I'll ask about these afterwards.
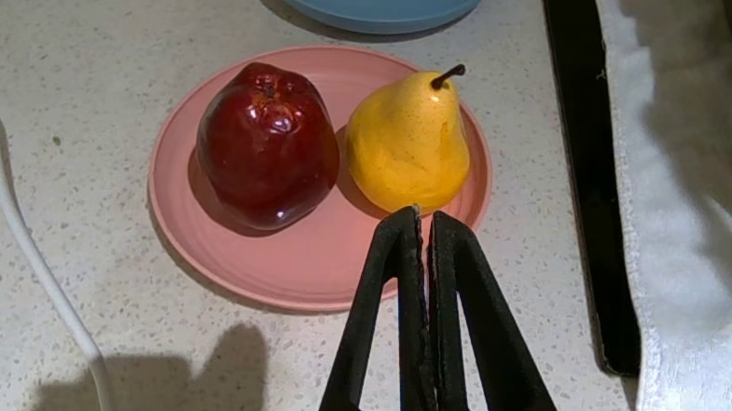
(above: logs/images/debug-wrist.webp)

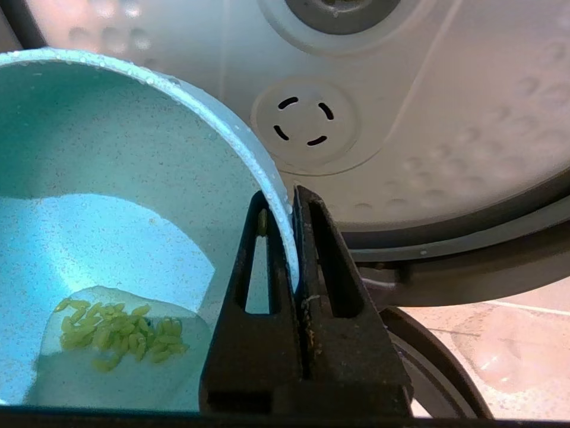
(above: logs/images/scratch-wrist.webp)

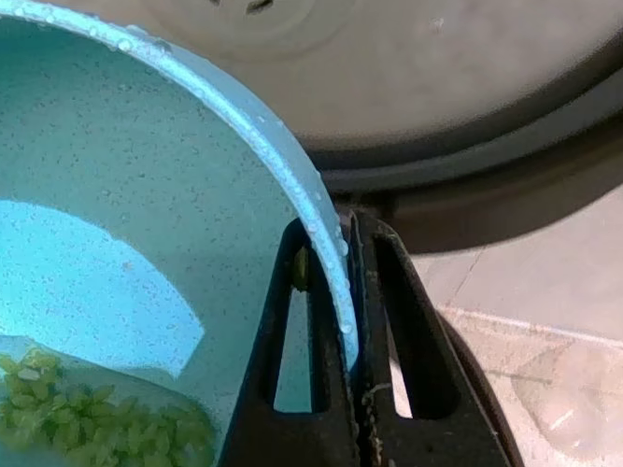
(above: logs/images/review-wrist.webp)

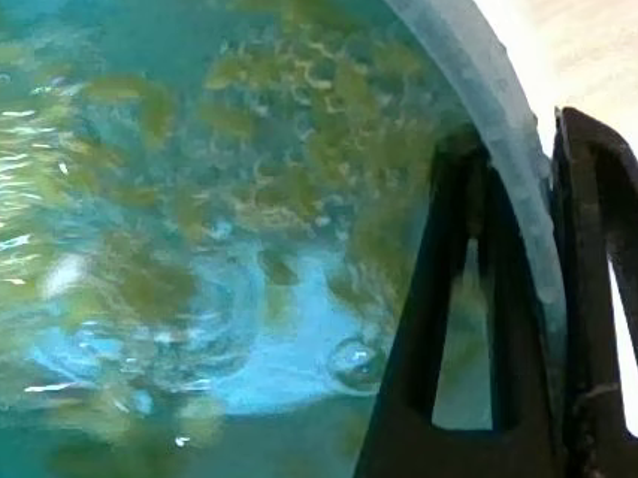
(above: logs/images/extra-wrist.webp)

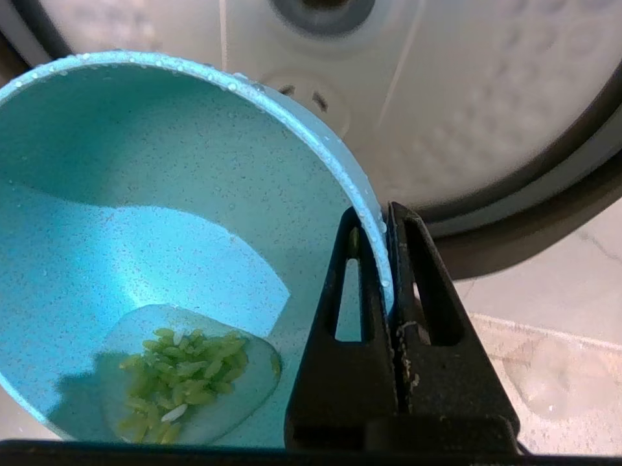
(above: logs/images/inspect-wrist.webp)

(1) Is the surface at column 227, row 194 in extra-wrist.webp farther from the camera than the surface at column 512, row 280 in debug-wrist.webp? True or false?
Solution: False
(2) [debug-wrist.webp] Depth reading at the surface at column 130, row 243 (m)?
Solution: 0.374 metres
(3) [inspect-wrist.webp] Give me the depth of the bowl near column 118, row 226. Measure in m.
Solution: 0.172 metres
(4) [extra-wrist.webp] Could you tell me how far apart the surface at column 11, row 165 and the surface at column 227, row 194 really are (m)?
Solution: 0.032 metres
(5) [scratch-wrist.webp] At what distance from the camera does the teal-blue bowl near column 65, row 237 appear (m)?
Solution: 0.158 metres
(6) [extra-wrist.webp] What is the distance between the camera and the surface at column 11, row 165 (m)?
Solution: 0.148 metres
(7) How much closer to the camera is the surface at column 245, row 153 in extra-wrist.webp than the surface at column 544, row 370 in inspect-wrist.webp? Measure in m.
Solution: 0.284 metres
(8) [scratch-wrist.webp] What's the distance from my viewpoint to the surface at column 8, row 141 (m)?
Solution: 0.129 metres
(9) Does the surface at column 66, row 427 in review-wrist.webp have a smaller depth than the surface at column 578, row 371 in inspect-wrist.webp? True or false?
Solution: True
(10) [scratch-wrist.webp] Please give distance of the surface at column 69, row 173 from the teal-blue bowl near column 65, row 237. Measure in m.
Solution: 0.030 metres
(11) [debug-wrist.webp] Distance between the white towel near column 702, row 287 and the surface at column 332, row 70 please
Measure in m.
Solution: 0.283 metres
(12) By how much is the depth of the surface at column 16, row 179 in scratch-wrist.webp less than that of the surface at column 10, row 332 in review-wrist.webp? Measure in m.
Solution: 0.033 metres
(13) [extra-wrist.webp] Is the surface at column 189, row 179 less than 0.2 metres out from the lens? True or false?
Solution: True
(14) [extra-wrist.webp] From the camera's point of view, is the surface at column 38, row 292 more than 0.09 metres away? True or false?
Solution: True
